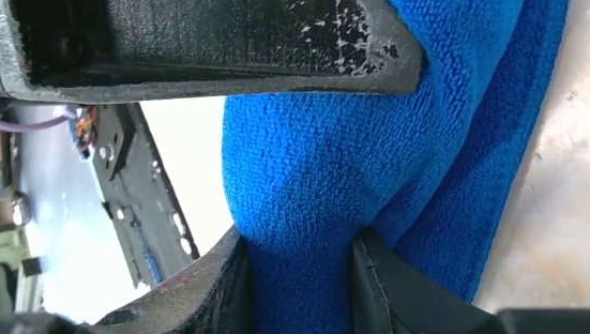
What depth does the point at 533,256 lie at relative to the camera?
0.122 meters

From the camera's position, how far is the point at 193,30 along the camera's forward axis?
3.67 inches

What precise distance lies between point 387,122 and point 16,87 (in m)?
0.073

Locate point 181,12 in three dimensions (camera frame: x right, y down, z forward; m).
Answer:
(-0.022, -0.030, 0.092)

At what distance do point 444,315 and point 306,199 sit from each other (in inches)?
1.76

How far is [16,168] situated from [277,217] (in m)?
0.785

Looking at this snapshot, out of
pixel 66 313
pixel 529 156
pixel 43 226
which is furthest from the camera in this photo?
pixel 43 226

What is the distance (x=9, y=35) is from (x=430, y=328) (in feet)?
0.278

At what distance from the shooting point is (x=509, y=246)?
0.127 m

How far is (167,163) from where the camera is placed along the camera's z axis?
312mm

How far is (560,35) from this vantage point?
0.107 m

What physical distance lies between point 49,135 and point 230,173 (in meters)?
0.536

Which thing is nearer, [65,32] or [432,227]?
[65,32]

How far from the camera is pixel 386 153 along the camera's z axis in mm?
104

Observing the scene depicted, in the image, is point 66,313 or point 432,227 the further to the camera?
point 66,313

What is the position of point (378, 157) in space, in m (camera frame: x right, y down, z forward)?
(0.019, -0.002, 0.105)

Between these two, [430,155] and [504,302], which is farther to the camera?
[504,302]

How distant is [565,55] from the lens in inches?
4.25

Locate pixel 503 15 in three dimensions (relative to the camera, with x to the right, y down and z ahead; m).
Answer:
(0.045, -0.033, 0.097)

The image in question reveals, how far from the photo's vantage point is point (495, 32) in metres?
0.098

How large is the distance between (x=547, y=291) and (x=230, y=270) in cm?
8.4

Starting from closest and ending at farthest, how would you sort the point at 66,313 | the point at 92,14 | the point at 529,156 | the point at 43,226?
1. the point at 92,14
2. the point at 529,156
3. the point at 66,313
4. the point at 43,226

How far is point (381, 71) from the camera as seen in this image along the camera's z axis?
0.095m
